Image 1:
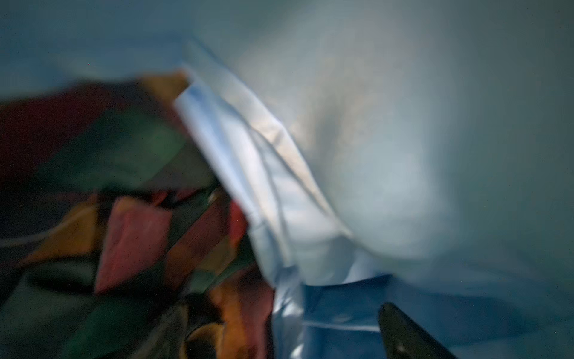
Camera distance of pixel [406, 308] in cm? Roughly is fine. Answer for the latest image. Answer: 14 cm
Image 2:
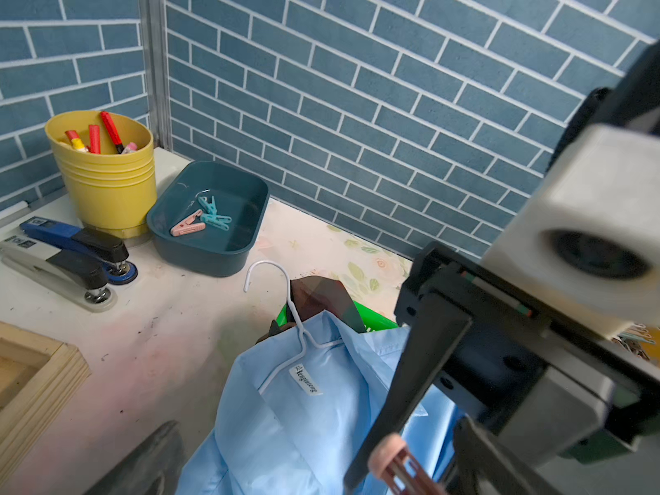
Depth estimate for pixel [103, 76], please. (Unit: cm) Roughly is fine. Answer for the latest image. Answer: 52 cm
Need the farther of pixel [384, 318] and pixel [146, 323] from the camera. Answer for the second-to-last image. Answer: Pixel [146, 323]
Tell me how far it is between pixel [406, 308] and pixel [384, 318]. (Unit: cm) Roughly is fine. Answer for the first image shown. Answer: 8 cm
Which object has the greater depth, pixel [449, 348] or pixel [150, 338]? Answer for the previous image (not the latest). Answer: Pixel [449, 348]
